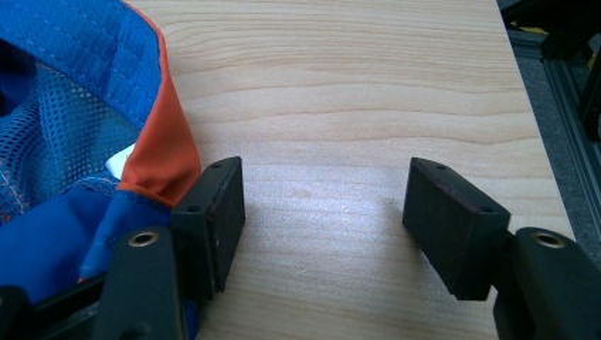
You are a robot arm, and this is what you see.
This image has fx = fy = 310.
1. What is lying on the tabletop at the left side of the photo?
blue mesh fabric with orange trim
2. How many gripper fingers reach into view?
two
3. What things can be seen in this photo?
There is a light wood tabletop, a blue fabric item with an orange edge, and a black gripper.
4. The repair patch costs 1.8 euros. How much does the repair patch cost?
1.8 euros
5. What's the camera depth reading for the spot at pixel [64, 106]? Roughly is fine.
About 11 cm
6. What distance is the surface at [251, 44] from the camera at? Roughly is fine.
About 15 cm
7. depth check: the surface at [369, 271] vs the surface at [237, 106], which is farther
The surface at [237, 106]
